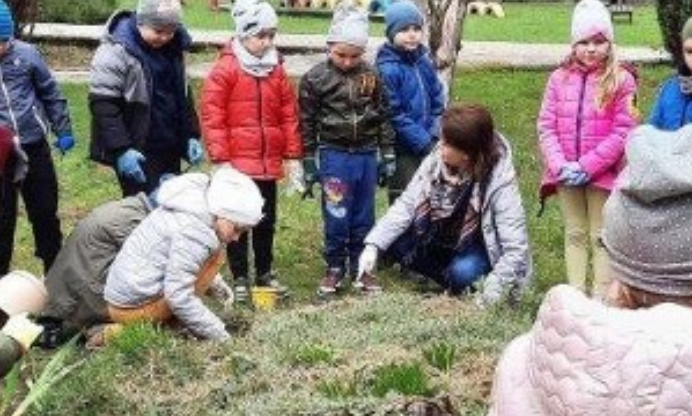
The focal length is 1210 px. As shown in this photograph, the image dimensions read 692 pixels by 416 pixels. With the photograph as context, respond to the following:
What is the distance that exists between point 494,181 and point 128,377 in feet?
6.93

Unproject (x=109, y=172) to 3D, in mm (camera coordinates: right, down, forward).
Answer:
(-1940, -294, 9910)

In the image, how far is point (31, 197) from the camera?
6659 mm

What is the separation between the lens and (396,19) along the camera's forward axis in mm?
6830

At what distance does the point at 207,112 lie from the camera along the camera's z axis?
663 centimetres

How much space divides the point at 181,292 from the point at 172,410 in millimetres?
836

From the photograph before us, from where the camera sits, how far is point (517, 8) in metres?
33.5

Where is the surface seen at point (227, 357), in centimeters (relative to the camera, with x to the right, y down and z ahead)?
(-45, 57, 463)

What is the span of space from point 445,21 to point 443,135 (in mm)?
4975

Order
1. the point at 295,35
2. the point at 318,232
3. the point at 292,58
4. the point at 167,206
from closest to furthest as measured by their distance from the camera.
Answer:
the point at 167,206, the point at 318,232, the point at 292,58, the point at 295,35

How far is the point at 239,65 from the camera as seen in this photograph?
6.57 meters

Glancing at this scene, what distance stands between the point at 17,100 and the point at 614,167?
10.3ft

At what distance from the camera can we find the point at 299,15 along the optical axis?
2902 centimetres

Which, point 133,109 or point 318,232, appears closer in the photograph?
point 133,109

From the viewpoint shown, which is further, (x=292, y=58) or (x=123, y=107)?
(x=292, y=58)

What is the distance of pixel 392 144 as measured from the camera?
6.82 m

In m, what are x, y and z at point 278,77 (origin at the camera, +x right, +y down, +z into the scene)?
(-0.37, -0.72, 6.65)

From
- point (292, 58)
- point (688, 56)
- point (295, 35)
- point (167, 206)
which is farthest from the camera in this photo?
point (295, 35)

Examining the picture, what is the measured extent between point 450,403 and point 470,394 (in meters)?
0.15

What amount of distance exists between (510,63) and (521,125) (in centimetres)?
557

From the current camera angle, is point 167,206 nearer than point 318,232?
Yes

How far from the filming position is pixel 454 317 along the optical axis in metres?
4.99

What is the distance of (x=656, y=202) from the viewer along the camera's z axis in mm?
1951
